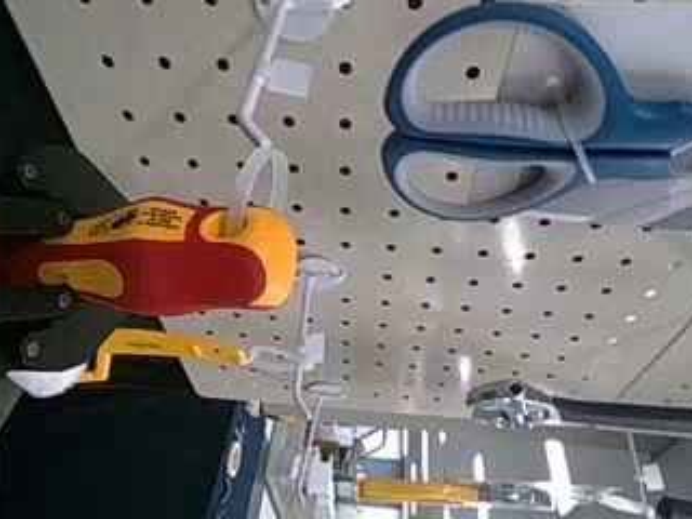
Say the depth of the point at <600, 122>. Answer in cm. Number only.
12.7
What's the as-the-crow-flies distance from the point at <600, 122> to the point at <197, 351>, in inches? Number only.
9.3
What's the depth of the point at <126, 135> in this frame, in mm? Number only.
252
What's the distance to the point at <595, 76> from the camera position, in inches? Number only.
4.7
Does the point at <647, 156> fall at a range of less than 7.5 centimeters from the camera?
No
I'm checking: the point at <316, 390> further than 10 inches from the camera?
Yes
